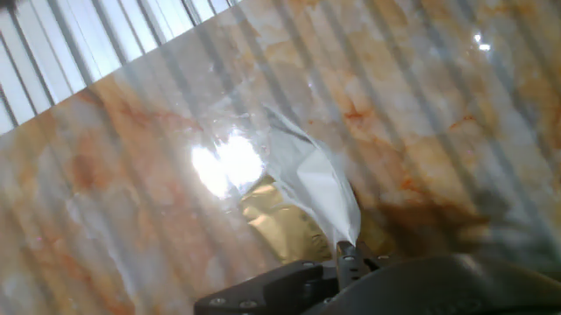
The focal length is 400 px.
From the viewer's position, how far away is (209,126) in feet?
1.416

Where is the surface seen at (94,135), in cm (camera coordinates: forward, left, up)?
(43.3, 20.9, 2.6)

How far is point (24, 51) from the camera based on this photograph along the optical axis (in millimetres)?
443

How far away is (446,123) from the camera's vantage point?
428mm

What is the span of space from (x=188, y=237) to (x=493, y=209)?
0.324 metres

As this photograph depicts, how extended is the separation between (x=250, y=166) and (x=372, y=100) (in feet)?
0.497

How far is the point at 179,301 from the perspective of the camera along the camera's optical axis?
0.418 meters

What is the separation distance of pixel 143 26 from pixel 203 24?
0.067 metres

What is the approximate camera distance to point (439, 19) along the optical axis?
43.6 centimetres

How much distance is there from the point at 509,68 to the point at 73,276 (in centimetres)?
51.7

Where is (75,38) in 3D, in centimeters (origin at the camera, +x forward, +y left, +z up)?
(44.2, 23.3, 13.4)

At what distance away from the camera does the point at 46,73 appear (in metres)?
0.440

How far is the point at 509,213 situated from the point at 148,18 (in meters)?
0.445

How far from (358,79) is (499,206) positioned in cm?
20.2

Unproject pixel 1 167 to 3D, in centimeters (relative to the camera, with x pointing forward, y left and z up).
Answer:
(43.1, 31.0, -0.9)

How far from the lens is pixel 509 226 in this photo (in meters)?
0.420

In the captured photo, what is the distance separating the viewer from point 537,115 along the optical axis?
427 mm

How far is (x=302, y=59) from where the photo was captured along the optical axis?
17.14 inches
